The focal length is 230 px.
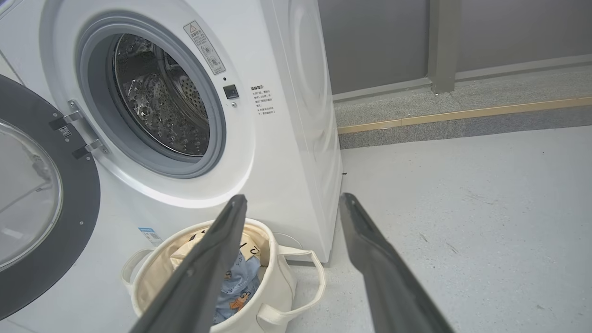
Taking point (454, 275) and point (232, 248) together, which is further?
point (454, 275)

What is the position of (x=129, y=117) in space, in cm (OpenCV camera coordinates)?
(-41.5, -12.2, 56.7)

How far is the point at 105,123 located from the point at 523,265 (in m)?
0.993

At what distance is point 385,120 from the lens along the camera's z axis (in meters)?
1.013

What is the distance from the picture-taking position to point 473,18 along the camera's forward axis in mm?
1031

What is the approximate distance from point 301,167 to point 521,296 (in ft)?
1.702

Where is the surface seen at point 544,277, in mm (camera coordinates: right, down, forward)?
(526, 235, 472)

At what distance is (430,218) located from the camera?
2.229ft

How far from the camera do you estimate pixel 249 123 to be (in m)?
0.425

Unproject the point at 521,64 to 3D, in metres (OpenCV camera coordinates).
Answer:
(1.073, -0.486, 1.080)

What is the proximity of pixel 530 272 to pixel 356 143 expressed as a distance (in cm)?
72.7

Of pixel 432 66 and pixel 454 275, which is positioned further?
pixel 432 66

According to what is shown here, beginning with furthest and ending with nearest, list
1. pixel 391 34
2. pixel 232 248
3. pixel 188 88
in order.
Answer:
1. pixel 391 34
2. pixel 188 88
3. pixel 232 248

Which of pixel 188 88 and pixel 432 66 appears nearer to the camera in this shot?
pixel 188 88

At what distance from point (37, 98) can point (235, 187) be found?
43.6cm

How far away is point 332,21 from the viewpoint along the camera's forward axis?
112.7 cm

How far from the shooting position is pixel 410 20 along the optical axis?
42.49 inches

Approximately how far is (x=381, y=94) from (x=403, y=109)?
0.748ft

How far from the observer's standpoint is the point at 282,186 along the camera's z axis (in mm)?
475

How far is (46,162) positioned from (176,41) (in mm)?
374

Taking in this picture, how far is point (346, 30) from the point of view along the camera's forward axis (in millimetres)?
1139

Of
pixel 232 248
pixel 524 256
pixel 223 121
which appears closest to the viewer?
pixel 232 248

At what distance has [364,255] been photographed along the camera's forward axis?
81mm
